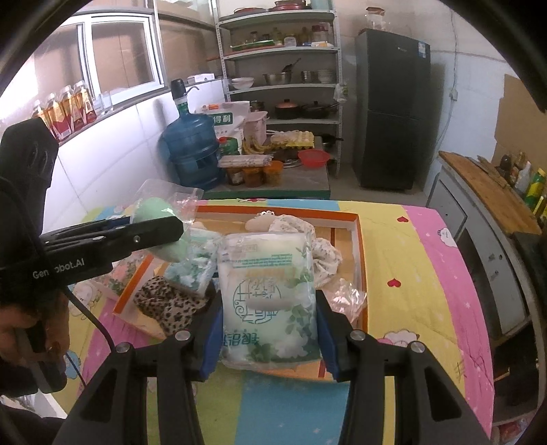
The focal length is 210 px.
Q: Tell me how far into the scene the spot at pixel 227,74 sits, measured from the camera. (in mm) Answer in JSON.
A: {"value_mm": 1433}
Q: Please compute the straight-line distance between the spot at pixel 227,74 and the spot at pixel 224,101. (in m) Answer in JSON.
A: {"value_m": 0.291}
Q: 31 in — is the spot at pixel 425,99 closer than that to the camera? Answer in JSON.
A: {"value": false}
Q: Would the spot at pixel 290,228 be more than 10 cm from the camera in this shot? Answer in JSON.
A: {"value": true}
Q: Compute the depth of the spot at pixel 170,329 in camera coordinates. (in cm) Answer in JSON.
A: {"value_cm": 19.2}
